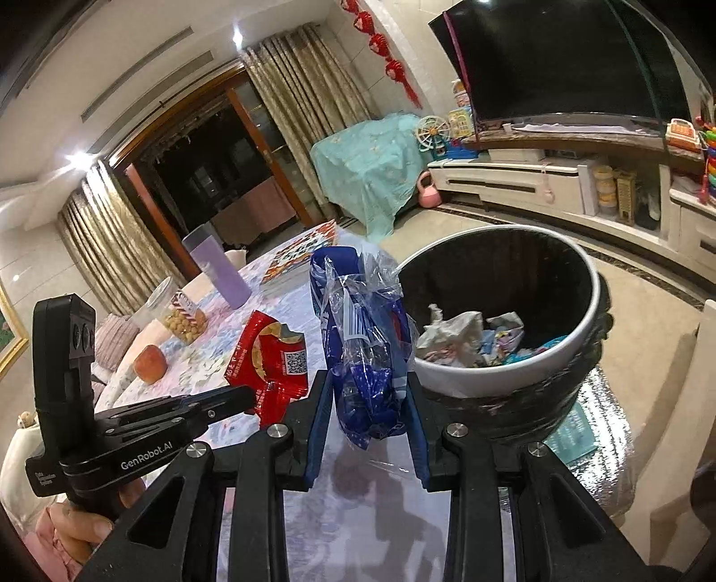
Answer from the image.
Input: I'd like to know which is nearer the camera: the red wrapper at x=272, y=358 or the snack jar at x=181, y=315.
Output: red wrapper
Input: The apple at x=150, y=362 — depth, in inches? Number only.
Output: 18.7
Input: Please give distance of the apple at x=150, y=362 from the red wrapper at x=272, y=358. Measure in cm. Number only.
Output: 52.2
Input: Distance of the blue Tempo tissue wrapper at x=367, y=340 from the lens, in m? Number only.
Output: 0.111
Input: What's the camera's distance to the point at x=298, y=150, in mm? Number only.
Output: 2231
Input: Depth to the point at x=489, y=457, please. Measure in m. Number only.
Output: 0.062
